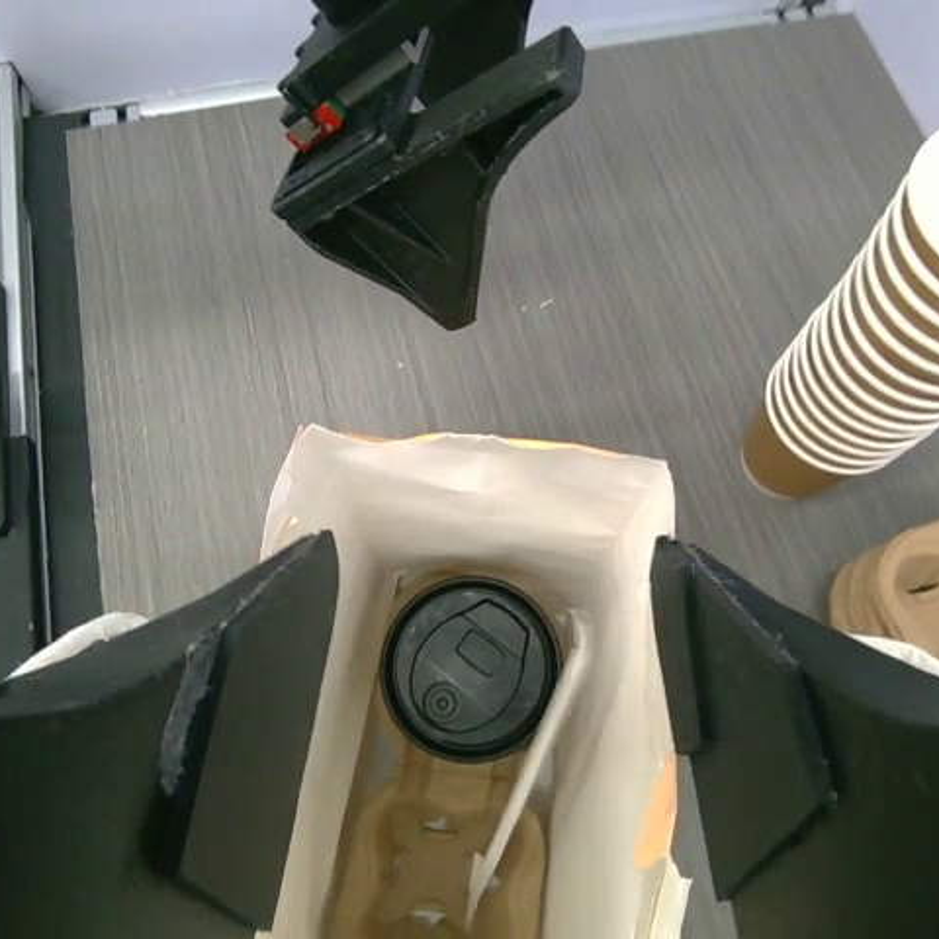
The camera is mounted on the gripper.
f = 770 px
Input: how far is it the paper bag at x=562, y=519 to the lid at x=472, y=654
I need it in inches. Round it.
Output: 4 inches
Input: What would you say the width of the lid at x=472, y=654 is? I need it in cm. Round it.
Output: 8 centimetres
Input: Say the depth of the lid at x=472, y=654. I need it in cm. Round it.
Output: 35 centimetres
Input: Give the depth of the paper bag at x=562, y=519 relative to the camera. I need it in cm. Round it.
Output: 29 centimetres
